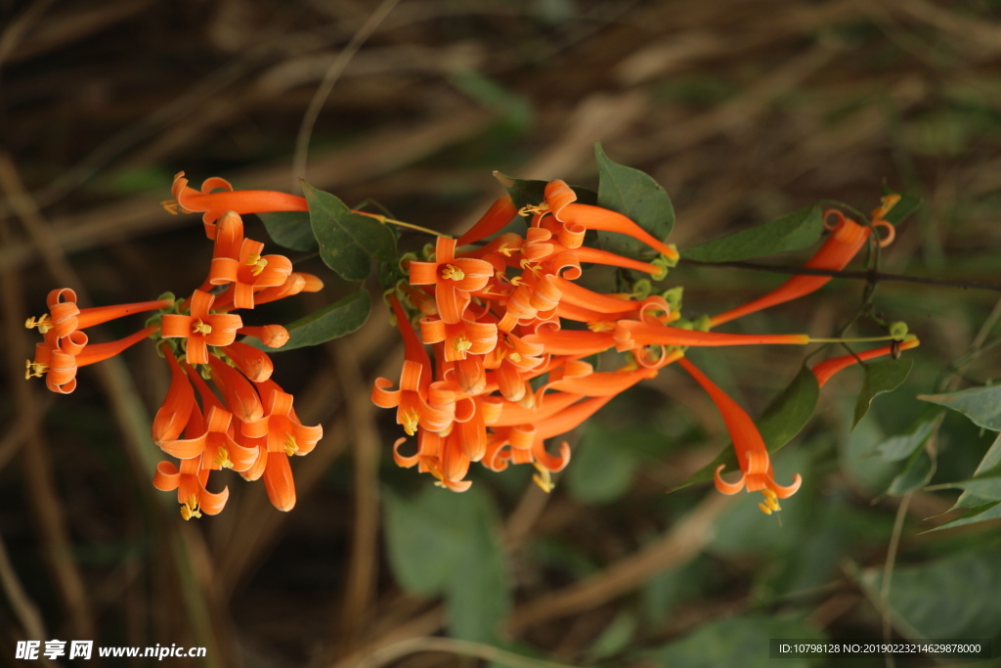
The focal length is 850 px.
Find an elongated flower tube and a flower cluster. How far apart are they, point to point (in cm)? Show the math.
Elongated flower tube: at (691, 337), depth ≈ 24.6 cm
Flower cluster: at (548, 340), depth ≈ 23.1 cm
Offset in the image plane ≈ 4.2 cm
Depth offset = 24.6 - 23.1 = 1.5 cm
Distance = √(offset in the image plane² + depth offset²) = √(4.2² + 1.5²) = 4.5 cm
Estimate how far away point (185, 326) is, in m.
0.21
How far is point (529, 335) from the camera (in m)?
0.22
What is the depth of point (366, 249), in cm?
24.3
